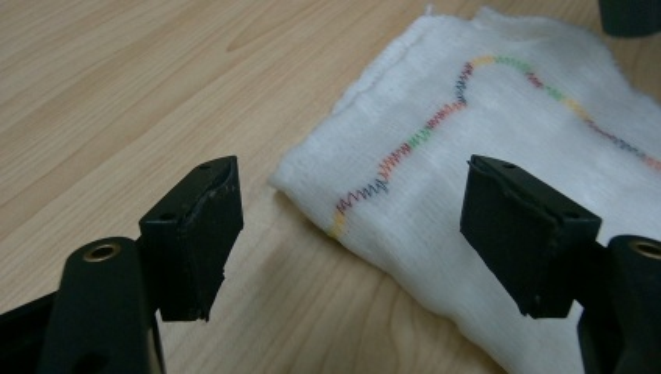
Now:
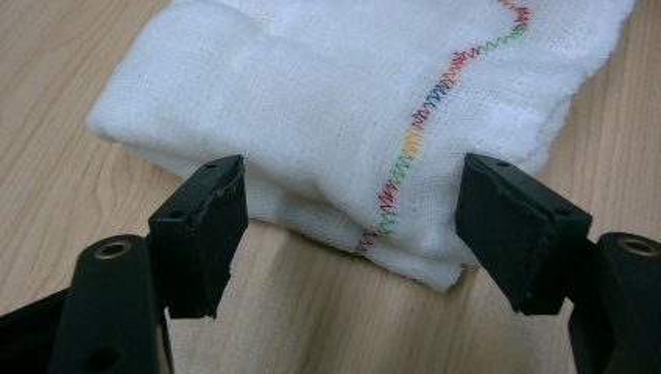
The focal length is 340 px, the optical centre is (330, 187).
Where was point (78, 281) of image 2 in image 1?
on the gripper
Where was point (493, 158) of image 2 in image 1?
moved
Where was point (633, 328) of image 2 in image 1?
on the gripper
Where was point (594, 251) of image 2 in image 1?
on the gripper
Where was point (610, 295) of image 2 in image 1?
on the gripper
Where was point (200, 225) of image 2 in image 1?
on the gripper
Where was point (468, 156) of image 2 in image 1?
moved
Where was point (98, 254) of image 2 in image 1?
on the gripper
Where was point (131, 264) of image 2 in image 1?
on the gripper
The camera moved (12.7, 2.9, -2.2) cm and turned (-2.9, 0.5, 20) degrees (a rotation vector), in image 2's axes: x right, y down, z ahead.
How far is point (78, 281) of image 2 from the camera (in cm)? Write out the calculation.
In image 1: it moves with the camera, so can't triangulate
Estimated depth ≈ 5.9 cm
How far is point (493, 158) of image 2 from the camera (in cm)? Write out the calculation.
In image 1: it moved, so can't triangulate
Estimated depth ≈ 8.4 cm
